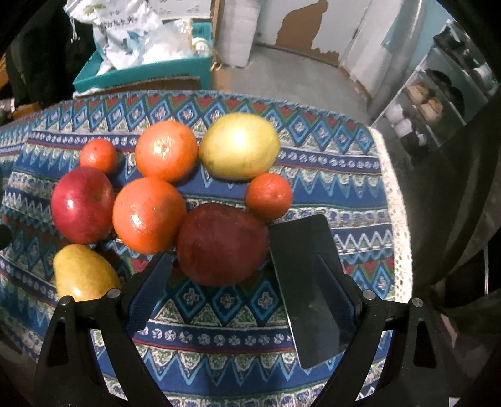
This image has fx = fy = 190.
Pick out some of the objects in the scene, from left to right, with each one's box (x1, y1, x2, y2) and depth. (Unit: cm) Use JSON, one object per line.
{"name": "teal plastic crate", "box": [73, 22, 213, 93], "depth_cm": 33.9}
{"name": "orange fruit", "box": [80, 139, 118, 174], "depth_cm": 15.8}
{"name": "orange fruit", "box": [112, 178, 186, 254], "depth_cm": 13.7}
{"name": "orange fruit", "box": [135, 121, 198, 182], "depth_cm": 15.9}
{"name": "dark red apple", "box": [177, 203, 269, 287], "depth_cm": 12.5}
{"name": "yellow pear", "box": [199, 113, 280, 181], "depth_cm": 16.3}
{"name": "orange fruit", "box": [245, 173, 293, 221], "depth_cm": 17.2}

